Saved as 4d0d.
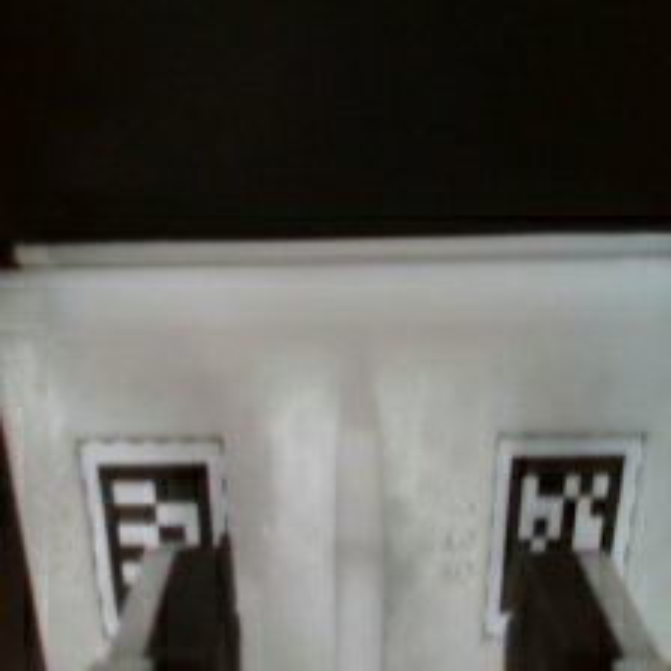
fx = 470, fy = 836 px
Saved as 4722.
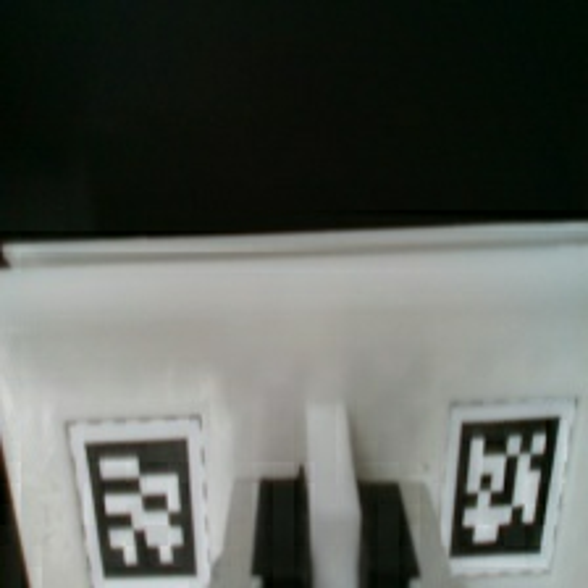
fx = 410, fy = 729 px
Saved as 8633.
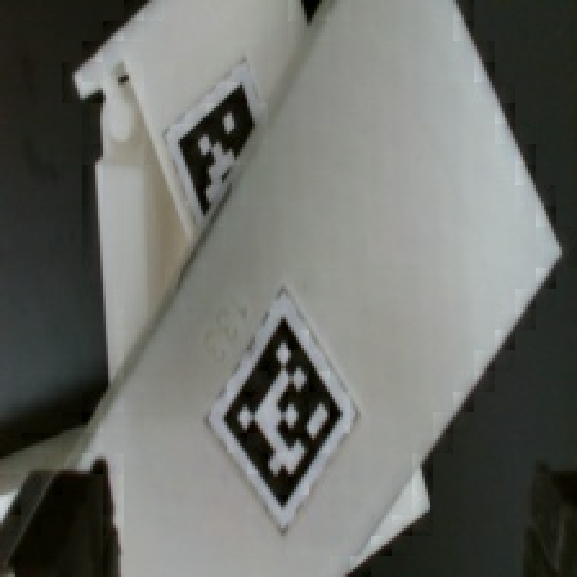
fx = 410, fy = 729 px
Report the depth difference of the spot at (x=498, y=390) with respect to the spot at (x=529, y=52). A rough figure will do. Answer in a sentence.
The depth of the spot at (x=498, y=390) exceeds that of the spot at (x=529, y=52) by 4 cm.
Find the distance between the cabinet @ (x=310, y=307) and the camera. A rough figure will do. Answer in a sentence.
From the viewpoint of this photo, the cabinet @ (x=310, y=307) is 9 cm away.
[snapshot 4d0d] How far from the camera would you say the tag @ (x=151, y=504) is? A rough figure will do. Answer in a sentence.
Relative to the camera, the tag @ (x=151, y=504) sits at a depth of 9 cm.
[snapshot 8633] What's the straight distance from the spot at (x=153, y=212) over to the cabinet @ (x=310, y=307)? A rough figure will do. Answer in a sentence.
From the spot at (x=153, y=212) to the cabinet @ (x=310, y=307) it is 5 cm.
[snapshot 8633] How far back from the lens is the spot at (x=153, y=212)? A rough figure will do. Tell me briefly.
The depth at the spot at (x=153, y=212) is 11 cm.
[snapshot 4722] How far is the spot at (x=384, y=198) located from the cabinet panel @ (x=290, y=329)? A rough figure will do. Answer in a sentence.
The actual distance between the spot at (x=384, y=198) and the cabinet panel @ (x=290, y=329) is close to 3 cm.
